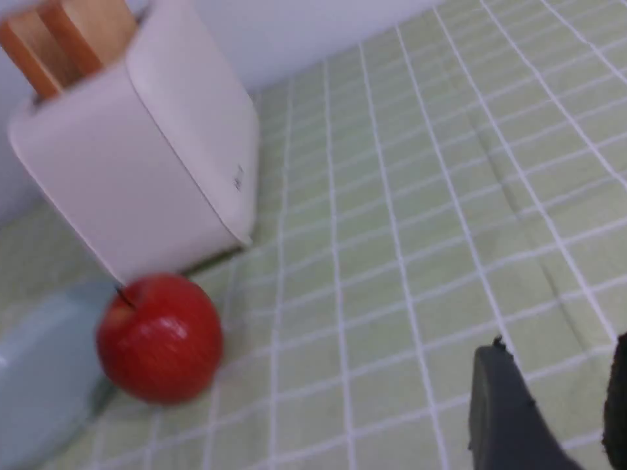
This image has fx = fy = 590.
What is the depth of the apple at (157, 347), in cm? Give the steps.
Actual size ≈ 8.1 cm
Edges: (134, 396), (190, 280)
Size in the image = √((190 − 134)² + (396 − 280)²) = 129 px
Depth = focal length × actual size / size in the image = 590 × 8.1 / 129 = 37.0 cm
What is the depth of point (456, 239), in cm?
38.8
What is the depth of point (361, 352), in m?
0.35
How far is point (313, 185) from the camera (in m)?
0.53
